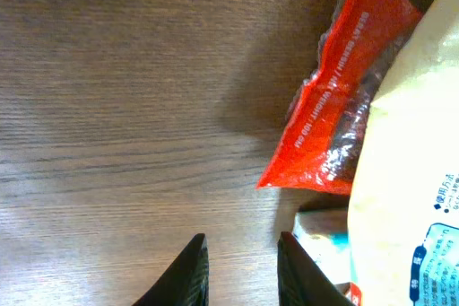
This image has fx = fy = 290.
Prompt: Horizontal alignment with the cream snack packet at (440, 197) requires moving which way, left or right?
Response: right

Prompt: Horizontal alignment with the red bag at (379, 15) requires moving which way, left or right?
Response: right

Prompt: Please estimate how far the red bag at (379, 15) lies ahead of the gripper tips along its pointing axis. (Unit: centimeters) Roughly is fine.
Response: 6 cm

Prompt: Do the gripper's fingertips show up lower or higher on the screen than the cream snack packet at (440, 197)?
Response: lower

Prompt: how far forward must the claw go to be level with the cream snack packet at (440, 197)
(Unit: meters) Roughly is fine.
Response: 0.04 m

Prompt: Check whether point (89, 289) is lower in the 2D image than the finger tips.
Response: yes

